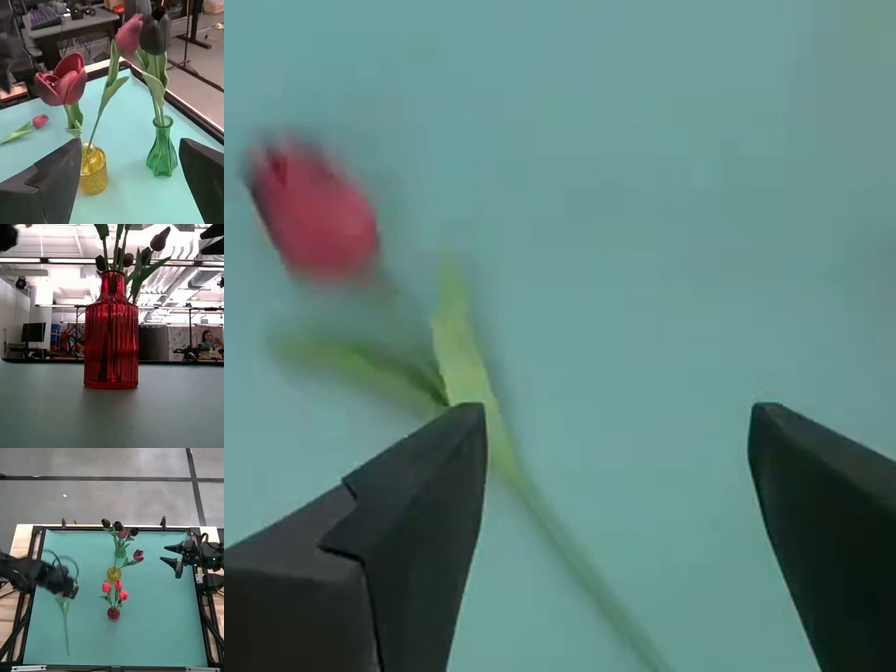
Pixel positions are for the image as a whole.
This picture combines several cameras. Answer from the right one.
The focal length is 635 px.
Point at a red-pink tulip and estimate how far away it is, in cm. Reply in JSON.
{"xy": [310, 208], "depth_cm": 20.9}
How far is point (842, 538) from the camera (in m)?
0.077
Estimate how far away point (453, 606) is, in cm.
8.6
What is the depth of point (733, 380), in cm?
28.2
